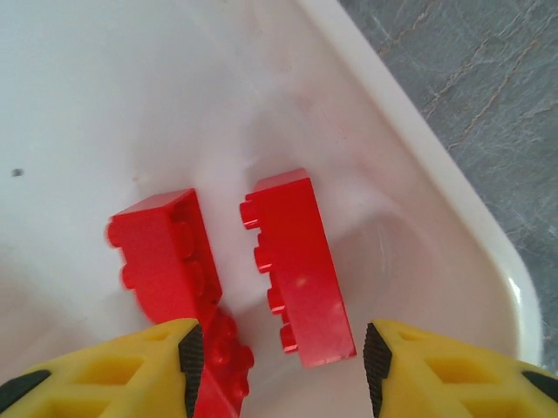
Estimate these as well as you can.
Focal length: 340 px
Compute the depth of the surface at (64, 211) in camera coordinates. Measure in centimetres. Return JSON. Answer: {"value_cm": 13.9}
How much more distant than the surface at (155, 155) is the surface at (278, 377) (centimetres)? Return JSON. Answer: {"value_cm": 2.3}
Which one is more in the foreground, the surface at (193, 379) or the surface at (368, 84)? Return JSON. Answer: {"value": "surface at (193, 379)"}
Could you estimate how much farther the surface at (233, 332) is from the camera than the surface at (286, 297) (centimetres)? Return JSON. Answer: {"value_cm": 3.0}
The surface at (64, 211) and the surface at (286, 297): distance (centimetres)? Return JSON. Answer: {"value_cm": 10.0}
